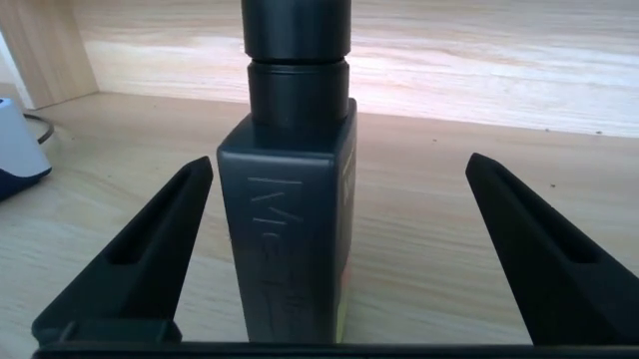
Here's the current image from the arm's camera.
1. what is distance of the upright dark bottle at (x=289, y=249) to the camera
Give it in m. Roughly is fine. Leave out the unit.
0.09
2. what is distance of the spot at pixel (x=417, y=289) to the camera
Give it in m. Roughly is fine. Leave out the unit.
0.17
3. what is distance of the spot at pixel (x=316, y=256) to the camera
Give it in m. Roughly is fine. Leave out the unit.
0.09
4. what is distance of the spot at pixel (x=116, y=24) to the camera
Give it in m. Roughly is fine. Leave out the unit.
0.45
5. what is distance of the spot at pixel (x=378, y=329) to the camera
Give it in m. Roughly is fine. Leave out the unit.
0.15
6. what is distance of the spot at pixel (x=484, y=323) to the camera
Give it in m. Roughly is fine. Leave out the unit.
0.15
